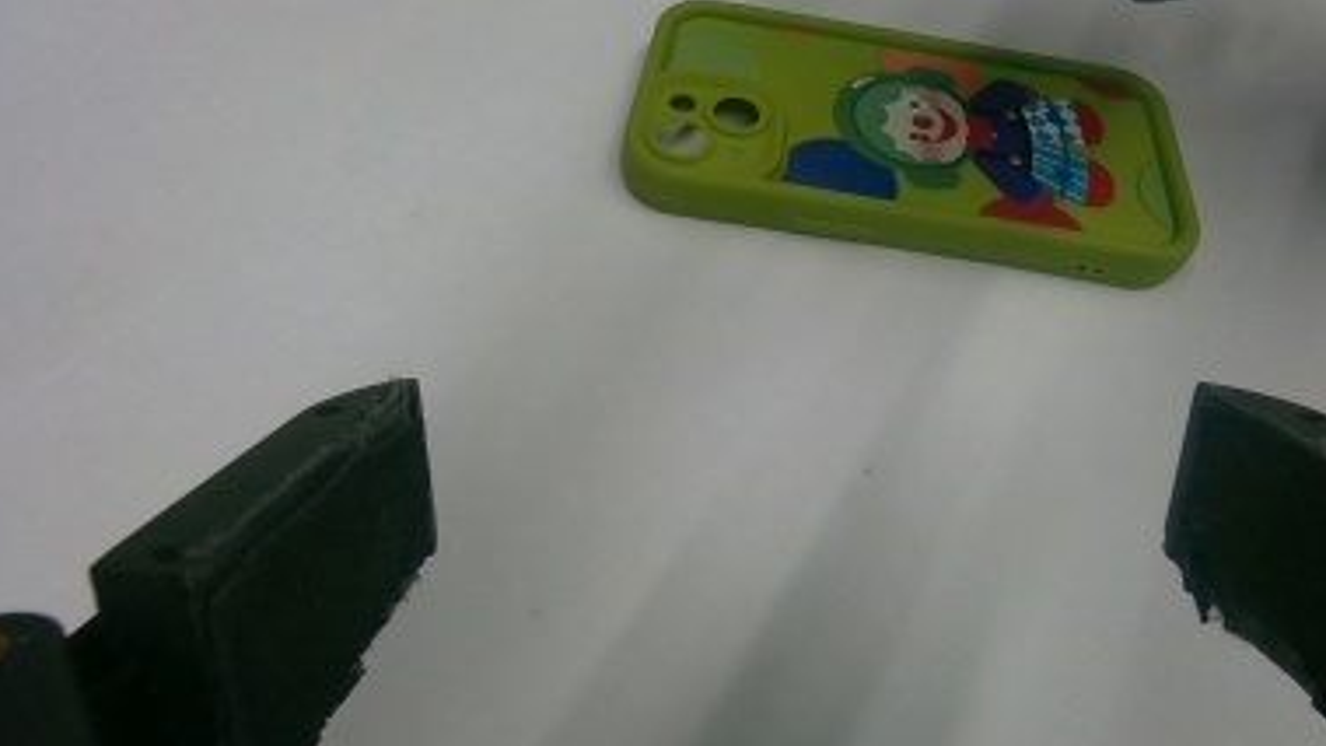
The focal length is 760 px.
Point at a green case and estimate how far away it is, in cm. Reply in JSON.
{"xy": [827, 127], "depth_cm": 20.3}
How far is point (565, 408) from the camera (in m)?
0.164
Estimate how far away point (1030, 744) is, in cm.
13.9
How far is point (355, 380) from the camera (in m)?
0.162
